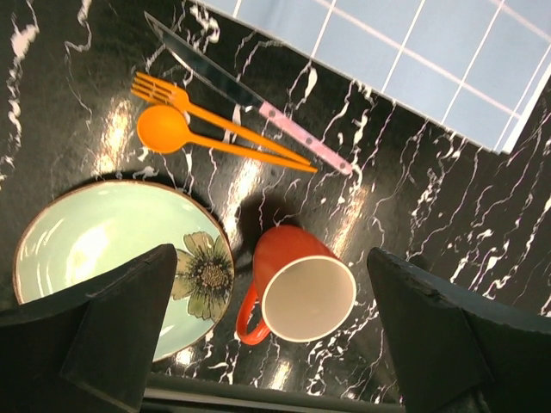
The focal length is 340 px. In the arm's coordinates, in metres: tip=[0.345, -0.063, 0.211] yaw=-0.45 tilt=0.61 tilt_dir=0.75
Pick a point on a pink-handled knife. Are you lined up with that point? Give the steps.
Pink-handled knife: pixel (209, 72)
Spot straight below the gripper: (226, 170)
Offset right in the image ≈ -0.011 m
Offset up in the image ≈ 0.090 m
Image right, in the arm's axes = (cos(yaw), sin(yaw)) = (cos(-0.45), sin(-0.45)) = (0.900, -0.435)
Image up, in the arm's axes = (-sin(yaw), cos(yaw)) = (0.435, 0.900)
Move = offset right · image right + offset up · image up = -0.011 · (0.900, -0.435) + 0.090 · (0.435, 0.900) = (0.029, 0.086) m
Target = tip + move = (0.345, -0.063) + (0.029, 0.086) = (0.374, 0.023) m
Distance to move = √(0.029² + 0.086²) = 0.091 m
Lined up (within 0.02 m)? 0.091 ≥ 0.02, so no
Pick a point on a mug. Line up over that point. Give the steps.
Mug: pixel (303, 288)
Spot straight below the gripper: (226, 170)
Offset right in the image ≈ 0.070 m
Offset up in the image ≈ -0.114 m
Image right, in the arm's axes = (cos(yaw), sin(yaw)) = (cos(-0.45), sin(-0.45)) = (0.900, -0.435)
Image up, in the arm's axes = (-sin(yaw), cos(yaw)) = (0.435, 0.900)
Move = offset right · image right + offset up · image up = 0.070 · (0.900, -0.435) + (-0.114) · (0.435, 0.900) = (0.013, -0.133) m
Target = tip + move = (0.345, -0.063) + (0.013, -0.133) = (0.358, -0.196) m
Distance to move = √(0.013² + (-0.133)²) = 0.134 m
Lined up to begin with (within 0.02 m)? 0.134 ≥ 0.02, so no
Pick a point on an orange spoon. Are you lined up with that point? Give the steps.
Orange spoon: pixel (164, 129)
Spot straight below the gripper: (226, 170)
Offset right in the image ≈ -0.054 m
Offset up in the image ≈ 0.041 m
Image right, in the arm's axes = (cos(yaw), sin(yaw)) = (cos(-0.45), sin(-0.45)) = (0.900, -0.435)
Image up, in the arm's axes = (-sin(yaw), cos(yaw)) = (0.435, 0.900)
Move = offset right · image right + offset up · image up = -0.054 · (0.900, -0.435) + 0.041 · (0.435, 0.900) = (-0.031, 0.060) m
Target = tip + move = (0.345, -0.063) + (-0.031, 0.060) = (0.314, -0.003) m
Distance to move = √((-0.031)² + 0.060²) = 0.068 m
Lined up (within 0.02 m)? 0.068 ≥ 0.02, so no
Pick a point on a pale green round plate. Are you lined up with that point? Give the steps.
Pale green round plate: pixel (100, 225)
Spot straight below the gripper: (226, 170)
Offset right in the image ≈ -0.119 m
Offset up in the image ≈ -0.046 m
Image right, in the arm's axes = (cos(yaw), sin(yaw)) = (cos(-0.45), sin(-0.45)) = (0.900, -0.435)
Image up, in the arm's axes = (-sin(yaw), cos(yaw)) = (0.435, 0.900)
Move = offset right · image right + offset up · image up = -0.119 · (0.900, -0.435) + (-0.046) · (0.435, 0.900) = (-0.127, 0.010) m
Target = tip + move = (0.345, -0.063) + (-0.127, 0.010) = (0.218, -0.053) m
Distance to move = √((-0.127)² + 0.010²) = 0.127 m
Lined up (within 0.02 m)? 0.127 ≥ 0.02, so no
